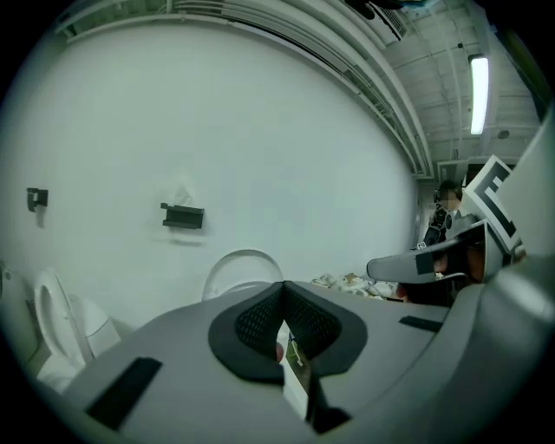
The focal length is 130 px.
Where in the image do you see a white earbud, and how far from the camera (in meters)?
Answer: not in this picture
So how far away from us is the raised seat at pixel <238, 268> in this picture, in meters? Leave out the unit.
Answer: 0.498
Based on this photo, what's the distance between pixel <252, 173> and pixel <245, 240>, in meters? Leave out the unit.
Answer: 0.343
